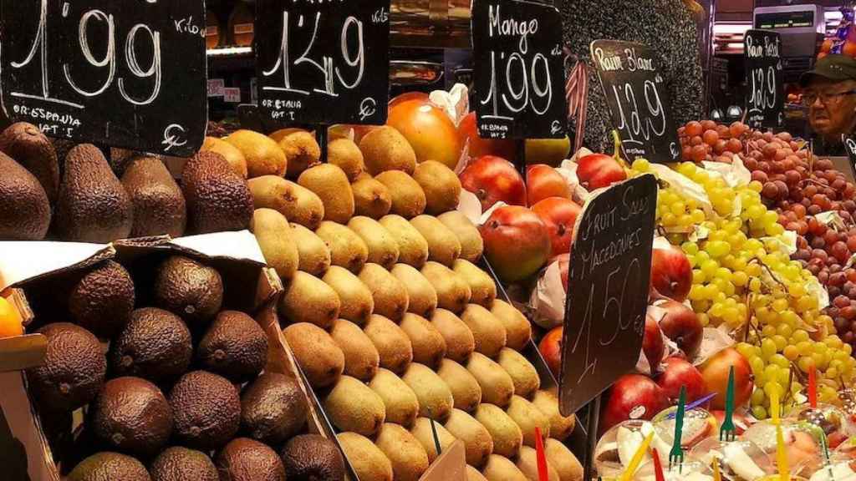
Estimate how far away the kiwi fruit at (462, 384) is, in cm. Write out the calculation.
Edges: (446, 358), (471, 411)
True span ≈ 12.3 cm
Apparent span = sqrt((471 - 446)^2 + (411 - 358)^2) = 59 px
Focal length ≈ 1010 px
Depth = focal length * true span / apparent span = 1010 * 12.3 / 59 = 210.6 cm
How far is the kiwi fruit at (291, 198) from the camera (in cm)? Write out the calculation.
Edges: (248, 185), (325, 213)
True span ≈ 16.0 cm
Apparent span = sqrt((325 - 248)^2 + (213 - 185)^2) = 82 px
Depth = focal length * true span / apparent span = 1010 * 16.0 / 82 = 197.1 cm
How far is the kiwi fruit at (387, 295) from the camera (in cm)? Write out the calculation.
Edges: (371, 262), (396, 322)
True span ≈ 13.1 cm
Apparent span = sqrt((396 - 371)^2 + (322 - 262)^2) = 65 px
Depth = focal length * true span / apparent span = 1010 * 13.1 / 65 = 203.6 cm
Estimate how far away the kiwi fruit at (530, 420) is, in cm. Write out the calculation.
Edges: (510, 399), (534, 443)
True span ≈ 10.9 cm
Apparent span = sqrt((534 - 510)^2 + (443 - 399)^2) = 50 px
Depth = focal length * true span / apparent span = 1010 * 10.9 / 50 = 220.2 cm
